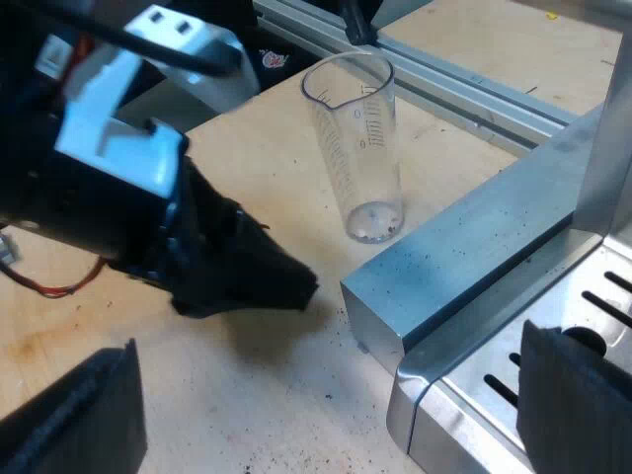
does the camera sit more than 700 millimeters from the espresso machine @ (x=464, y=276)
no

What's the depth of the wooden table @ (x=247, y=395) in this frame, in millimetres?
about 336 millimeters

Does the aluminium rail @ (x=464, y=89) appear closer to the camera than the spot at pixel (x=208, y=242) in this picture?
no

What's the distance between the wooden table @ (x=247, y=395) and the espresso machine @ (x=464, y=276), in millimetres?
about 136 millimeters

i need the depth for the spot at pixel (x=190, y=312)
(Unit: millimetres)
about 277 millimeters

